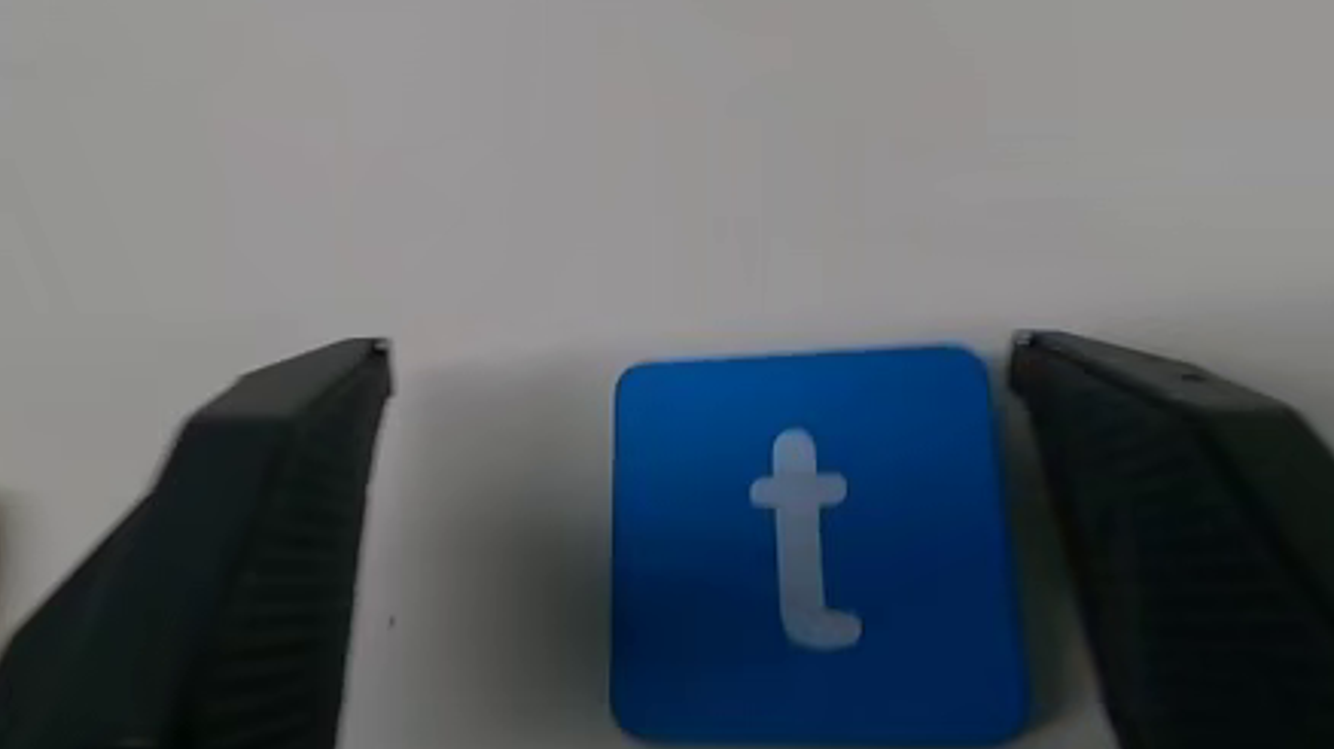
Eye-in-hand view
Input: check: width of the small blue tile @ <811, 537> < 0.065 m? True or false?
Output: true
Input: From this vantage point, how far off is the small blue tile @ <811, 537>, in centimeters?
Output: 10.5
